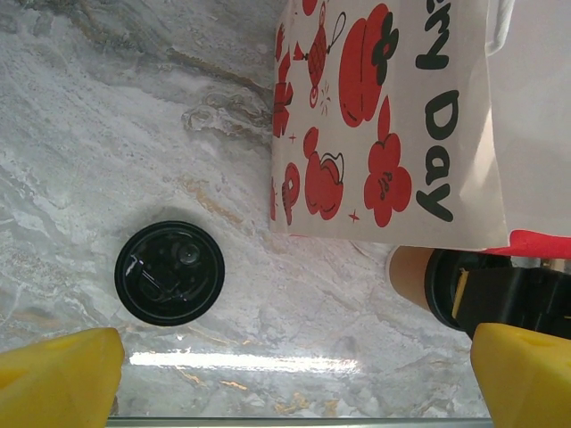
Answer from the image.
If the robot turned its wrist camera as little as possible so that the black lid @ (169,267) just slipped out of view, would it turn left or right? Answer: right
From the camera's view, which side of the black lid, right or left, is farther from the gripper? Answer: left
